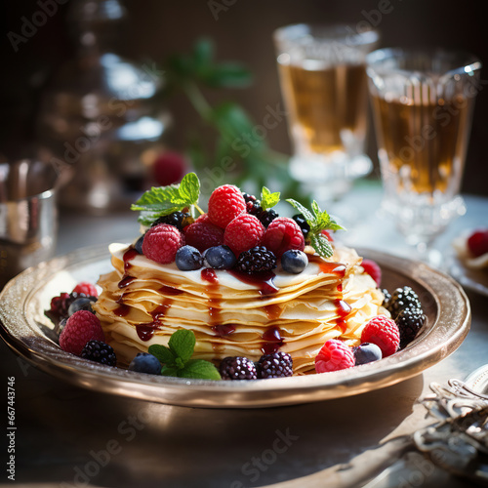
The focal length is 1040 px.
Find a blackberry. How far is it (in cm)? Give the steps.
Pixel: (256, 261)
Edges: (235, 264), (275, 257)
Size in the image = √((275 - 235)² + (264 - 257)²) = 41 px
Actual size ≈ 2.0 cm
Distance from the camera = focal length · actual size / size in the image = 1040 · 2.0 / 41 = 50.7 cm
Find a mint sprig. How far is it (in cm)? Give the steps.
Pixel: (183, 357)
Edges: (155, 344), (220, 379)
Size in the image = √((220 - 155)² + (379 - 344)²) = 74 px
Actual size ≈ 3.6 cm
Distance from the camera = focal length · actual size / size in the image = 1040 · 3.6 / 74 = 50.6 cm
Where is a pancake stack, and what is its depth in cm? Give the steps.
Pixel: (235, 306)
Edges: (95, 306), (384, 310)
Size in the image = √((384 - 95)² + (310 - 306)²) = 289 px
Actual size ≈ 14.6 cm
Distance from the camera = focal length · actual size / size in the image = 1040 · 14.6 / 289 = 52.5 cm
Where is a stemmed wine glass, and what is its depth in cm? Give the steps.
Pixel: (423, 137)
Edges: (421, 51), (425, 260)
Size in the image = √((425 - 421)² + (260 - 51)²) = 209 px
Actual size ≈ 13.9 cm
Distance from the camera = focal length · actual size / size in the image = 1040 · 13.9 / 209 = 69.2 cm
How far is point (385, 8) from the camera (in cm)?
93.1
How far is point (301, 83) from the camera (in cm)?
79.3
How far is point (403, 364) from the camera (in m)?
0.483
